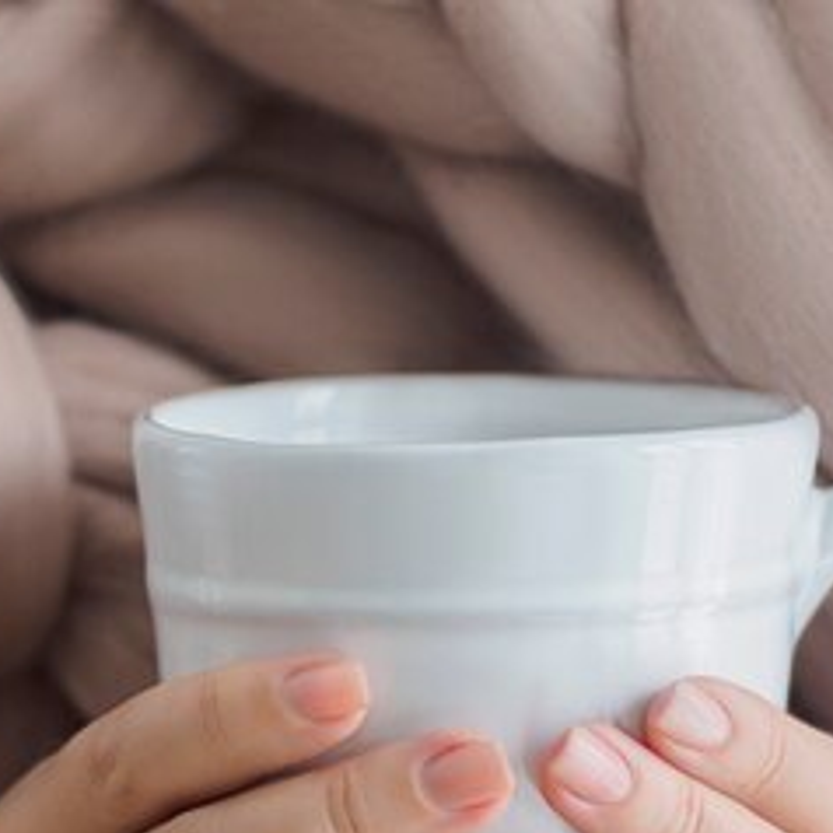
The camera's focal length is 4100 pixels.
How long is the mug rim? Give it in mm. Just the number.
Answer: 96
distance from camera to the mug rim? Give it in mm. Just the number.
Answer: 611
